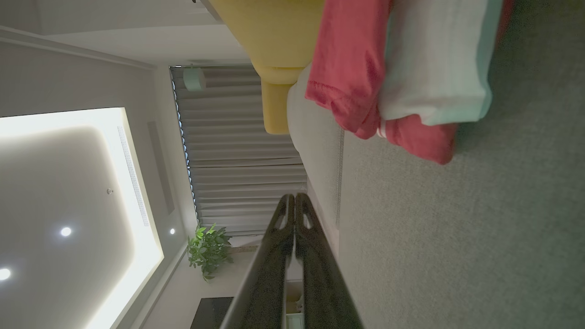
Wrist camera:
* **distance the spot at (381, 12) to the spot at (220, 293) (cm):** 348.5
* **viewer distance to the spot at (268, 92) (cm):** 263.1
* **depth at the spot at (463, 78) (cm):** 9.7
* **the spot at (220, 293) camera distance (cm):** 303.2
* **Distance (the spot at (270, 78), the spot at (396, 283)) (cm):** 204.9
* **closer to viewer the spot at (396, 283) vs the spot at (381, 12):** spot at (381, 12)
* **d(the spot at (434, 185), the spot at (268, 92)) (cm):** 272.0
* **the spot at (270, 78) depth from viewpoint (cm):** 197.0
